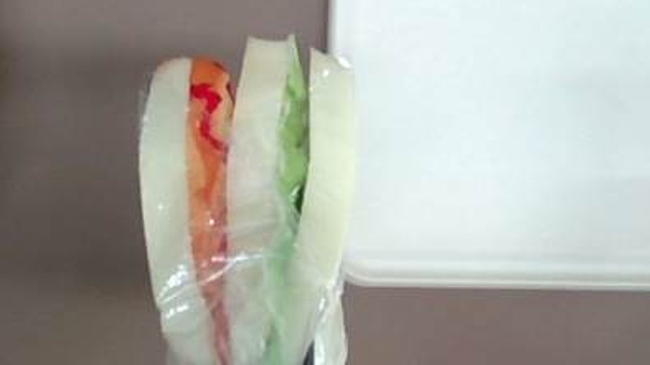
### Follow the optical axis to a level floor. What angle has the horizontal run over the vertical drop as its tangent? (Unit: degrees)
18

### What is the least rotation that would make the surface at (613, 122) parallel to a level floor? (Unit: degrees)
0

